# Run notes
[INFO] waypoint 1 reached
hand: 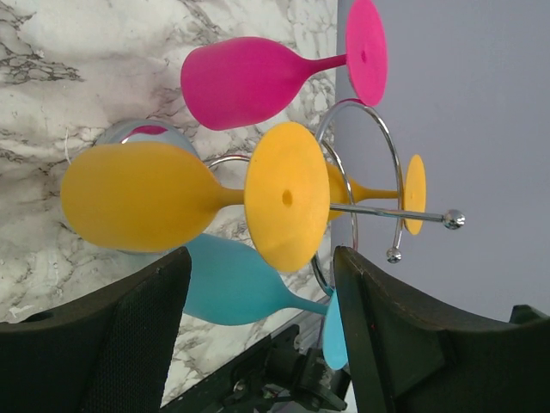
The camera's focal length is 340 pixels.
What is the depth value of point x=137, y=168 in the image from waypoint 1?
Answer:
Roughly 0.204m.
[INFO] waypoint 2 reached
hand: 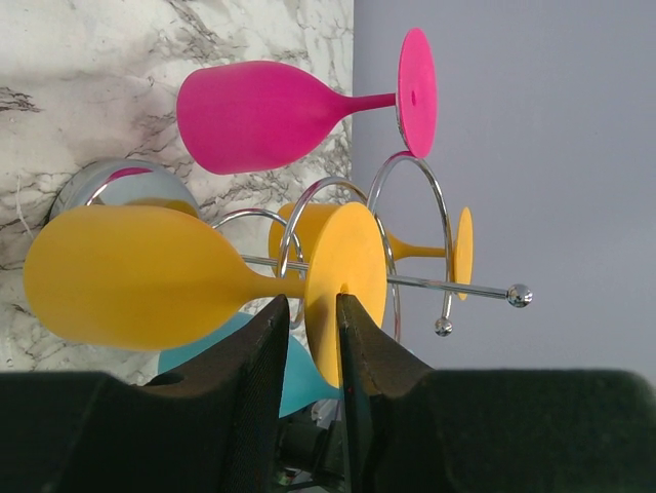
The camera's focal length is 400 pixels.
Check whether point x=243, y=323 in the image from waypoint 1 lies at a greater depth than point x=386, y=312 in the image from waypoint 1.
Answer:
Yes.
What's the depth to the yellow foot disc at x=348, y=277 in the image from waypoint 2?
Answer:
Roughly 0.160m.
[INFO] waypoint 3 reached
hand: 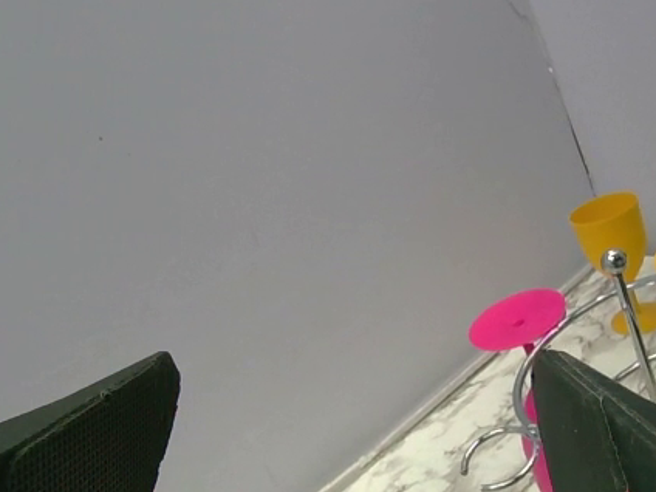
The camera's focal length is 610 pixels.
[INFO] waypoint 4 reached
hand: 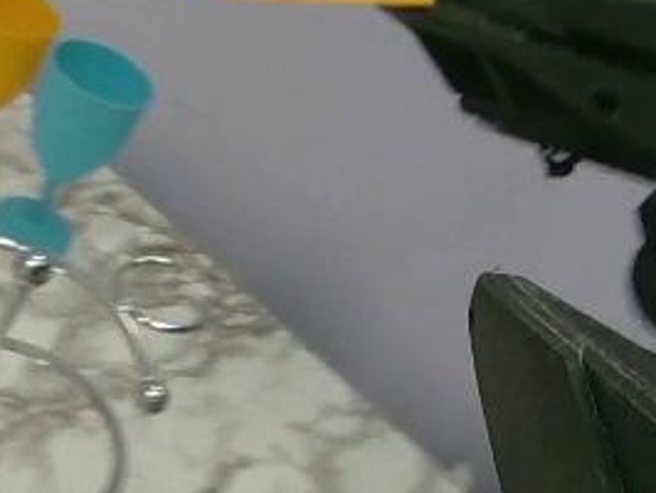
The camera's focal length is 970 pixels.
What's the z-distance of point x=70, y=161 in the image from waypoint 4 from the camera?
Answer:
Roughly 0.720m.
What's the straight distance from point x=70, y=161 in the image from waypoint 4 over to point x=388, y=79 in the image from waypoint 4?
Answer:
Roughly 0.274m.
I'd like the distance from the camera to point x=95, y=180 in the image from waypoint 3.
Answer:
Roughly 0.649m.
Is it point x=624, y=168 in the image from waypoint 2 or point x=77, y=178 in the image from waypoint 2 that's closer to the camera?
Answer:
Point x=77, y=178 in the image from waypoint 2.
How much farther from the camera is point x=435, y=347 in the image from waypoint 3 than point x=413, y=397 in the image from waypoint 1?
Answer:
0.772m.
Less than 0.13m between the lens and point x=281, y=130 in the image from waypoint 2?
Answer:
No.
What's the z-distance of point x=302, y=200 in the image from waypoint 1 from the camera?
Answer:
Roughly 0.182m.
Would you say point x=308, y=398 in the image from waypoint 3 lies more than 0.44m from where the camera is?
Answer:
Yes.
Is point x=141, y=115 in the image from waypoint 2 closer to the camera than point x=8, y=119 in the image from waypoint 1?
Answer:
No.
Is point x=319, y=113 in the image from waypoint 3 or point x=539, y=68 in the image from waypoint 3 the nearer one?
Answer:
Point x=319, y=113 in the image from waypoint 3.
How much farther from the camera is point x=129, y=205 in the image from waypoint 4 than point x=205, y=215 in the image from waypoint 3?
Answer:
0.188m.
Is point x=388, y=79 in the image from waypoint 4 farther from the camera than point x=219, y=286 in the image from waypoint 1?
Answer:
Yes.
